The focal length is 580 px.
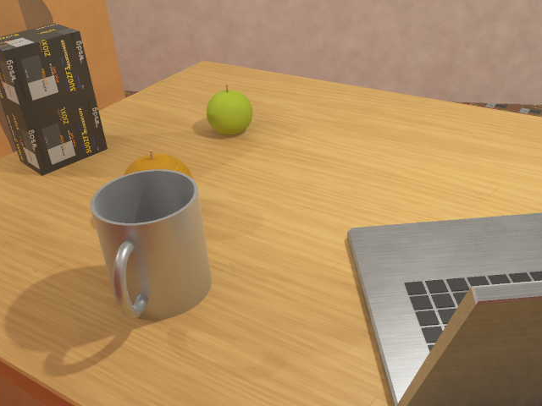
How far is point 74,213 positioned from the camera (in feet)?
2.218

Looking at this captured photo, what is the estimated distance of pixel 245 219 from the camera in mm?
644

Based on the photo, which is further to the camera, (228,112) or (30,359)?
(228,112)

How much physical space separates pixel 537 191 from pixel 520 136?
0.468 ft

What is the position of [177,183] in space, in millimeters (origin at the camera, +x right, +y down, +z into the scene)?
(-86, -18, 538)

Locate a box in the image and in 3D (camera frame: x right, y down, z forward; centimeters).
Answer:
[47, 96], at (-27.7, -13.3, 72.6)

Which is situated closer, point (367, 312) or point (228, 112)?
point (367, 312)

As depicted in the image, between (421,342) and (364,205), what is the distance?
8.73 inches

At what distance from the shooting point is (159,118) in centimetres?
89.3

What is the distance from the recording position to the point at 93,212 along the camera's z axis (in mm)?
482

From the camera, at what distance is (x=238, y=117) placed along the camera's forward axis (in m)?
0.795

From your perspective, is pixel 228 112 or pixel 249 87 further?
pixel 249 87

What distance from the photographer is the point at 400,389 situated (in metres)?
0.421

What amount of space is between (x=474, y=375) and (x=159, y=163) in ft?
1.301

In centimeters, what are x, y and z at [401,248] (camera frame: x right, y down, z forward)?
(12.7, 4.4, 56.2)

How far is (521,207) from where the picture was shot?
630 millimetres

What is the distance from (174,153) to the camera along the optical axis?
79.1 cm

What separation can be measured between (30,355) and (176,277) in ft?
0.449

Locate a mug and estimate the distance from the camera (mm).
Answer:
(153, 246), 476 mm
